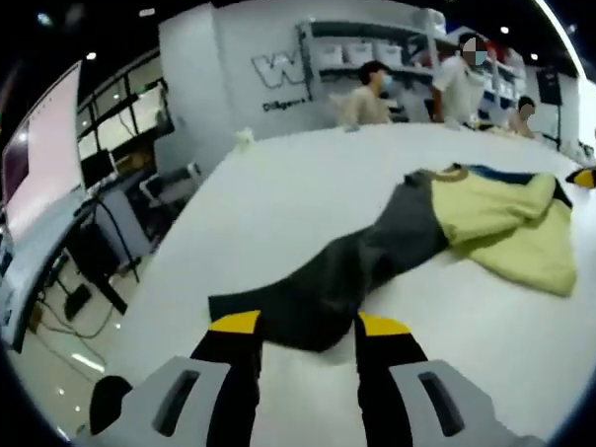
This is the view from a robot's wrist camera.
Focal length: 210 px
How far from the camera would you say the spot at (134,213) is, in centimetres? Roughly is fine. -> 145 centimetres.
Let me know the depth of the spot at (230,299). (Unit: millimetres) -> 191 millimetres.
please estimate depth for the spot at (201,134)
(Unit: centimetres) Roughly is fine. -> 209 centimetres.
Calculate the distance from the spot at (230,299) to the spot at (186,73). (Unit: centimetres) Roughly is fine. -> 264 centimetres.
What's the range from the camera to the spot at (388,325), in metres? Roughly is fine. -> 0.09 metres.
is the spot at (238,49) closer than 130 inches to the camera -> Yes.
